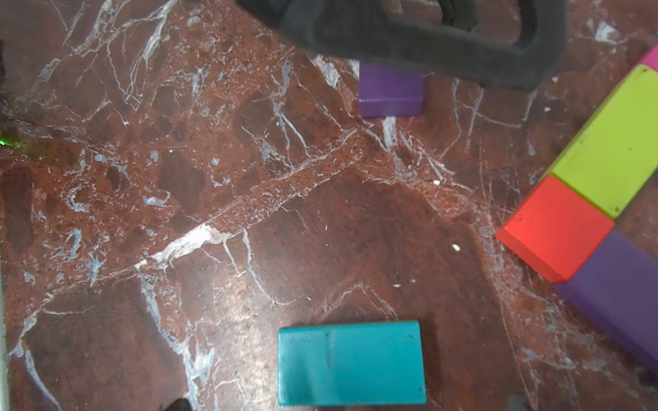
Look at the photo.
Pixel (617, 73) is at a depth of 14.9 centimetres.
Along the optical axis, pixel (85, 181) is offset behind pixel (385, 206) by 3.9 centimetres.
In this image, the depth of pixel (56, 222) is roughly 19.2 centimetres.
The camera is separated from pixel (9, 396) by 17.0 centimetres.
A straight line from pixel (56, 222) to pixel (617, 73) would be 30.3 centimetres long.
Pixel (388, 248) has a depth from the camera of 15.0 centimetres.
